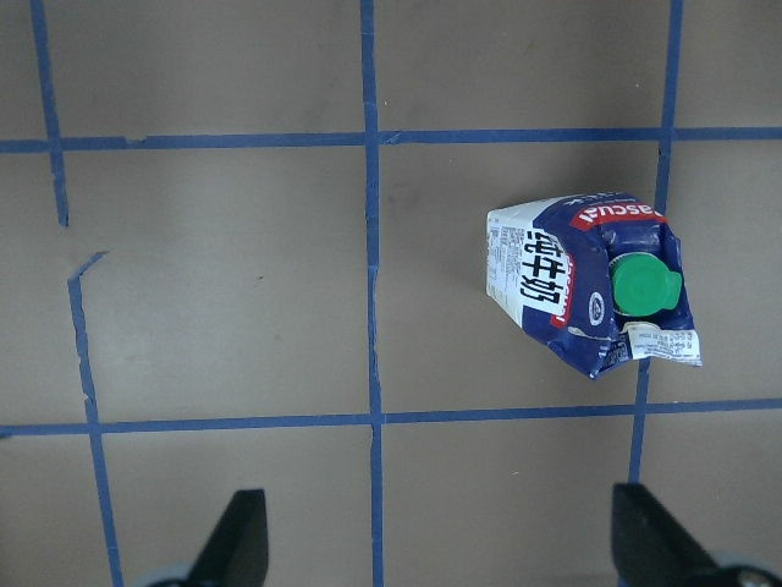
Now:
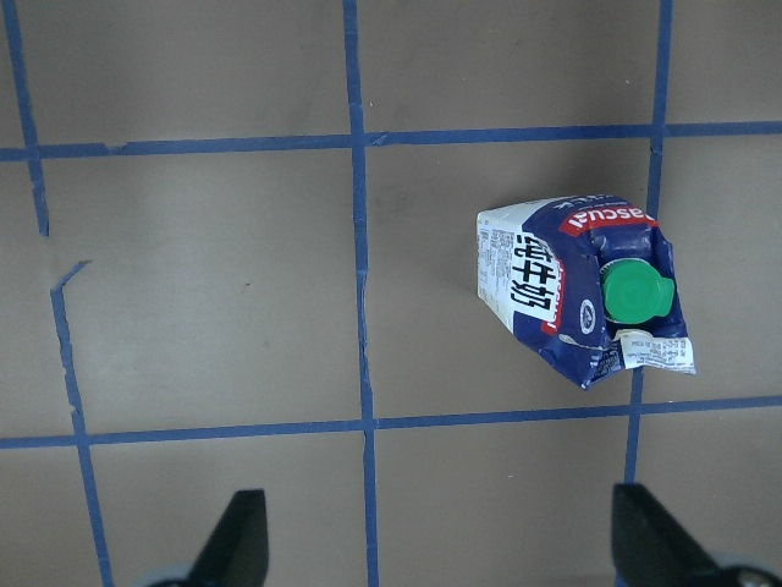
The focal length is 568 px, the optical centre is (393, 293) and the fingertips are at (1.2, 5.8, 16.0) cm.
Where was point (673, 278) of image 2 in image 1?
[681, 272]
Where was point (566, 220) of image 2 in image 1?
[576, 215]
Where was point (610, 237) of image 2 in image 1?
[619, 232]
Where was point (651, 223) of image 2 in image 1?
[660, 219]
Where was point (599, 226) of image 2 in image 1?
[609, 221]
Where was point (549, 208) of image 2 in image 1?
[559, 205]
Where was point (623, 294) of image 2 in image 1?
[631, 287]
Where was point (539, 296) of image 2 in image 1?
[548, 290]
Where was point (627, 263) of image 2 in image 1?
[636, 257]
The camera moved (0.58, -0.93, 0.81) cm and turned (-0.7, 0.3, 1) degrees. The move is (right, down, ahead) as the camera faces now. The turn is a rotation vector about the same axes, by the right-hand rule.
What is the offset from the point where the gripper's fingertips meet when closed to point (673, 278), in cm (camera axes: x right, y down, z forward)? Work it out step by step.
Same point in image 1: (681, 272)
Lens distortion: small
With the camera's turn undone = (681, 272) rotated by (0.7, -0.3, -1) degrees = (677, 260)
Disparity in y = 260 - 278 = -18 px
Pixels from centre = 260 - 293 = -33 px
Depth = (focal length * move down - pixels from centre * move ahead) / disparity = (568 * (-0.93) - (-33) * 0.81) / (-18) = (-528.24 - (-26.73)) / (-18) = -501.51 / (-18) = 27.9 cm
Right of the camera = (x - centre x) * depth / focal length = (673 - 393) * 27.9 / 568 = 13.8 cm
Down from the camera = (y - centre y) * depth / focal length = (278 - 293) * 27.9 / 568 = -0.7 cm
From the fingertips = (right, down, depth) - fingertips = (13.8, -0.7, 27.9) - (1.2, 5.8, 16.0) = (12.6, -6.5, 11.9) cm
Between the fingers? no
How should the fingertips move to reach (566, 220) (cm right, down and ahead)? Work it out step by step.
Same point in image 1: (576, 215)
Lens distortion: small
With the camera's turn undone = (576, 215) rotated by (0.7, -0.3, -1) degrees = (572, 205)
Disparity in y = 205 - 220 = -15 px
Pixels from centre = 205 - 293 = -88 px
Depth = (focal length * move down - pixels from centre * move ahead) / disparity = (568 * (-0.93) - (-88) * 0.81) / (-15) = (-528.24 - (-71.28)) / (-15) = -456.96 / (-15) = 30.5 cm
Right of the camera = (x - centre x) * depth / focal length = (566 - 393) * 30.5 / 568 = 9.3 cm
Down from the camera = (y - centre y) * depth / focal length = (220 - 293) * 30.5 / 568 = -3.9 cm
From the fingertips = (right, down, depth) - fingertips = (9.3, -3.9, 30.5) - (1.2, 5.8, 16.0) = (8.1, -9.7, 14.5) cm
Between the fingers? no
